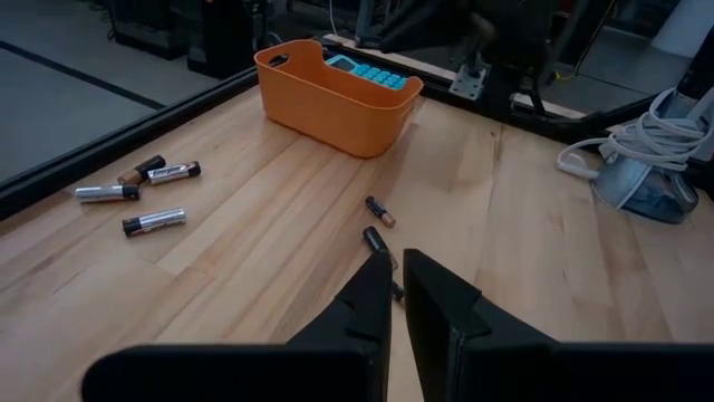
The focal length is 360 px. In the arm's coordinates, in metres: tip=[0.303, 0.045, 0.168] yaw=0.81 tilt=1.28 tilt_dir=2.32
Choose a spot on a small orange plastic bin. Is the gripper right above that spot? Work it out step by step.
Small orange plastic bin: pixel (326, 102)
Where the gripper would land: below the image
Error right in the image ≈ -0.033 m
Error up in the image ≈ 0.342 m
Image right, in the arm's axes = (cos(yaw), sin(yaw)) = (cos(0.81), sin(0.81)) = (0.689, 0.724)
Image up, in the arm's axes = (-sin(yaw), cos(yaw)) = (-0.724, 0.689)
Move = error right × image right + error up × image up = -0.033 × (0.689, 0.724) + 0.342 × (-0.724, 0.689) = (-0.270, 0.212) m
Goal = tip + move = (0.303, 0.045) + (-0.270, 0.212) = (0.033, 0.257) m
Length of the move = √((-0.270)² + 0.212²) = 0.343 m
Lined up (within 0.02 m)? 0.343 ≥ 0.02, so no
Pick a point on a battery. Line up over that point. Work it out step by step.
Battery: pixel (140, 225)
Where the gripper would land: below the image
Error right in the image ≈ -0.169 m
Error up in the image ≈ 0.159 m
Image right, in the arm's axes = (cos(yaw), sin(yaw)) = (cos(0.81), sin(0.81)) = (0.689, 0.724)
Image up, in the arm's axes = (-sin(yaw), cos(yaw)) = (-0.724, 0.689)
Move = error right × image right + error up × image up = -0.169 × (0.689, 0.724) + 0.159 × (-0.724, 0.689) = (-0.232, -0.013) m
Goal = tip + move = (0.303, 0.045) + (-0.232, -0.013) = (0.071, 0.032) m
Length of the move = √((-0.232)² + (-0.013)²) = 0.232 m
Already lined up (within 0.02 m)? 0.232 ≥ 0.02, so no
